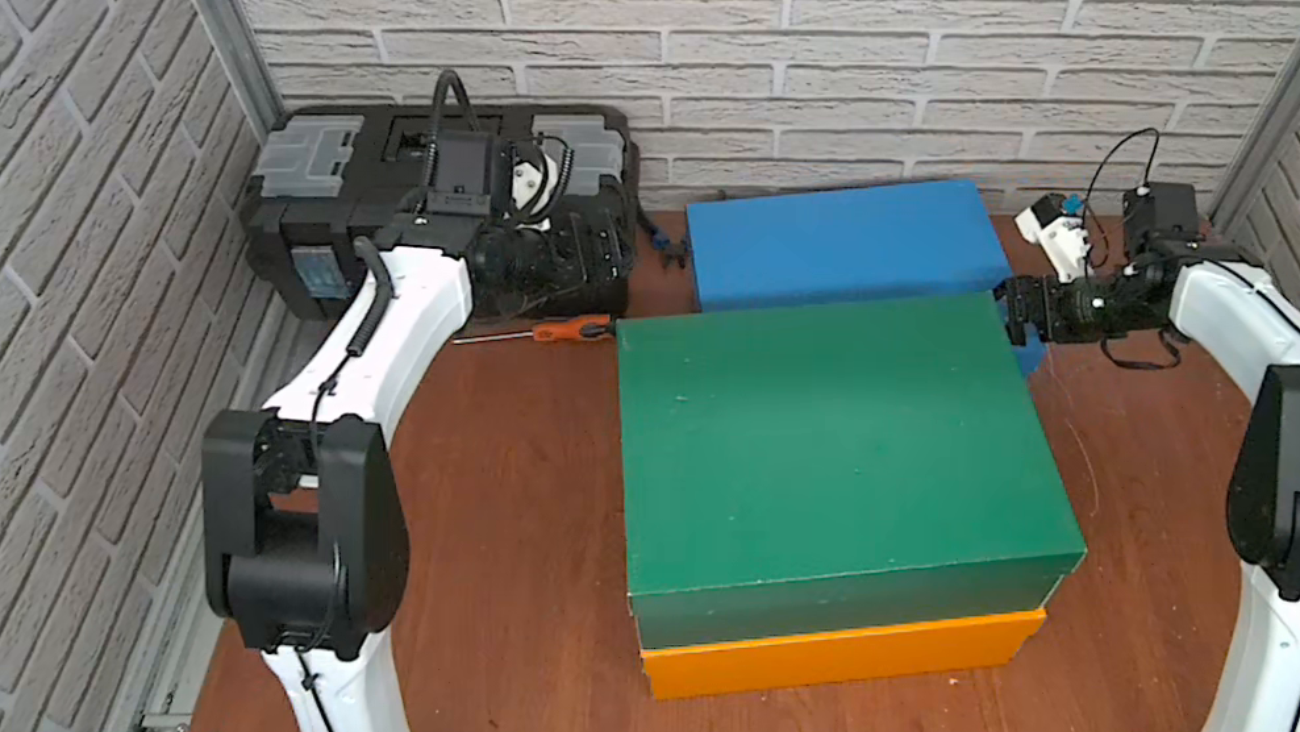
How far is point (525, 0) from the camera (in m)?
1.039
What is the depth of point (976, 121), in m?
1.171
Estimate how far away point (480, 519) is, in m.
0.964
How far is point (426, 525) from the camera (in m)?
0.961
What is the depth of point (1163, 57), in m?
1.092
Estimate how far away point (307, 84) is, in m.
1.116
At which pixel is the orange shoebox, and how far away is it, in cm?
(923, 647), 78.2 cm
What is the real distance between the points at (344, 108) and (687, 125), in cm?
40.6
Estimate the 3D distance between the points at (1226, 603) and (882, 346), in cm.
44.0
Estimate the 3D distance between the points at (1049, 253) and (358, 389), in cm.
65.7
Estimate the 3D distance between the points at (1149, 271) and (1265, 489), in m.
0.248
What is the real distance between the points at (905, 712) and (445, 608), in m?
0.438
